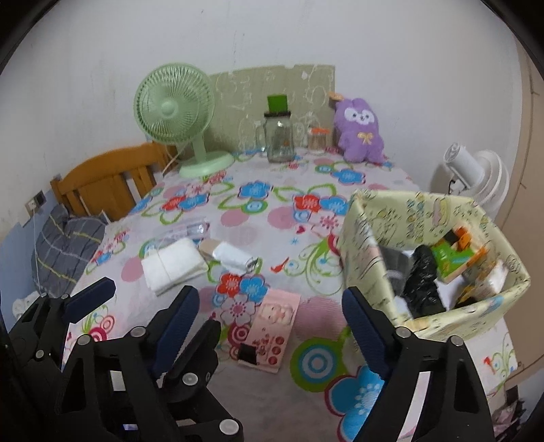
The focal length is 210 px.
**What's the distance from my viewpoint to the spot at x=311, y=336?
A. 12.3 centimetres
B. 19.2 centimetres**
B

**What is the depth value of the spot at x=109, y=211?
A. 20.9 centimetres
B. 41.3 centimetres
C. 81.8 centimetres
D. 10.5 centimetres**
C

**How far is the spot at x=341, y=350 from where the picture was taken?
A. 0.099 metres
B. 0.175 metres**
B

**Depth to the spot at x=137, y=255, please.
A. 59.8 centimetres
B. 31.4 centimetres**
B

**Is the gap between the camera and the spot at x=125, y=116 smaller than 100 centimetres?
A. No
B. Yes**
B

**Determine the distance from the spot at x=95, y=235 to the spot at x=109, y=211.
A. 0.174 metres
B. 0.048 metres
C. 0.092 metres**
A

